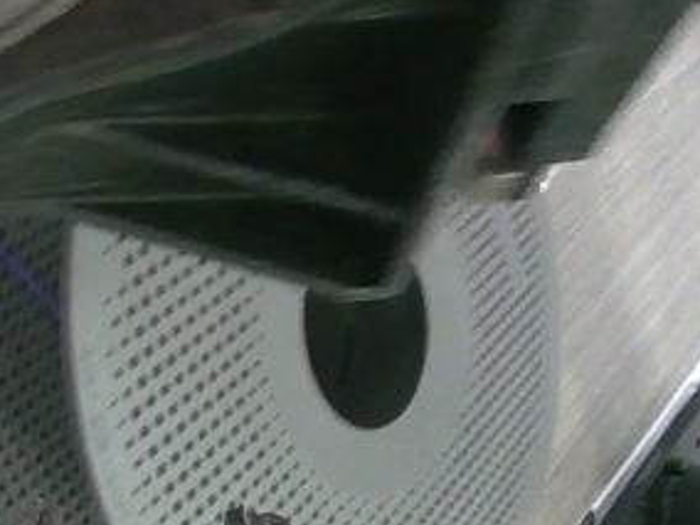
(1) Report the point-to-point distance between the surface at 565,395 and the surface at 55,479. Report lengths in centimetres. Tell me briefly.
Solution: 29.6cm
(2) Estimate the camera's range to the surface at 134,511. Report lengths in centimetres. Tell me briefly.
Solution: 20.7cm, roughly.
(3) Tell me the distance from the viewpoint to the surface at 55,479. Report lengths in centimetres. Tell me briefly.
Solution: Its depth is about 26.5cm.
(4) Could you check which is nearer to the camera, the surface at 104,223 or the surface at 644,316? Tell me briefly.
Solution: The surface at 104,223 is nearer.
(5) How far is the surface at 104,223 located from the surface at 289,151? Report lengths in centimetres. Tell me briefly.
Solution: About 3.4cm, straight-line.
